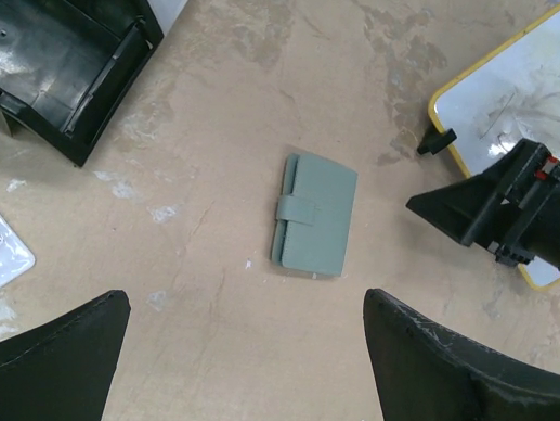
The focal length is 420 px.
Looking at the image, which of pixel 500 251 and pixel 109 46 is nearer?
pixel 109 46

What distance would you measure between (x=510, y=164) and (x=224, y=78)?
25.5cm

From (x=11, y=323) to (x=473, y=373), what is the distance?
313 mm

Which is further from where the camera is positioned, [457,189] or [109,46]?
[457,189]

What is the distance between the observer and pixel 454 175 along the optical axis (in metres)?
0.512

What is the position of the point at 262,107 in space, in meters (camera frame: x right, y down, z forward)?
(-0.016, -0.094, 0.392)

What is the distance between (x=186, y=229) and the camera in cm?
35.1

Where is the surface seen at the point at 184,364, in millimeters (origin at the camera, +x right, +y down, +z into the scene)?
(-80, 128, 344)

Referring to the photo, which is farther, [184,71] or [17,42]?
[184,71]

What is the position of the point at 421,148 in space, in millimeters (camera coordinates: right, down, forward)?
(156, -68, 470)

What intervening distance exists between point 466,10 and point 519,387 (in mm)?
584

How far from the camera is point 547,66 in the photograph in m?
0.447

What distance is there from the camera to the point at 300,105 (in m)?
0.412

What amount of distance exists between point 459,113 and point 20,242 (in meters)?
0.431

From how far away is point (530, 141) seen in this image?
0.347m

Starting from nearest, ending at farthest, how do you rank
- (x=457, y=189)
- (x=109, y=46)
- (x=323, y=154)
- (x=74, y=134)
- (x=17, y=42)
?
(x=74, y=134)
(x=17, y=42)
(x=109, y=46)
(x=457, y=189)
(x=323, y=154)

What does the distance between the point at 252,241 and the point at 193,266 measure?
0.059 meters

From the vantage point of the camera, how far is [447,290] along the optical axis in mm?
498

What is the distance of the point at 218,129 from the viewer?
1.214ft

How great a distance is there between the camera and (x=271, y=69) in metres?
0.399

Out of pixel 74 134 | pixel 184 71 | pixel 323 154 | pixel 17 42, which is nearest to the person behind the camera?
pixel 74 134

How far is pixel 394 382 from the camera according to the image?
0.369 feet

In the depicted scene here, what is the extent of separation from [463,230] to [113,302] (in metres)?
0.327
